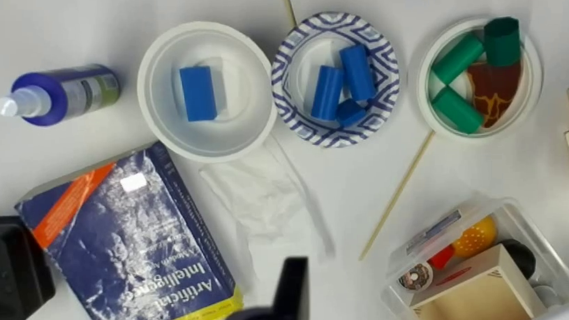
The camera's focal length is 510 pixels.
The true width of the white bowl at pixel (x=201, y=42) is 14.9 centimeters.
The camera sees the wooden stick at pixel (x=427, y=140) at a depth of 66.3 centimeters.
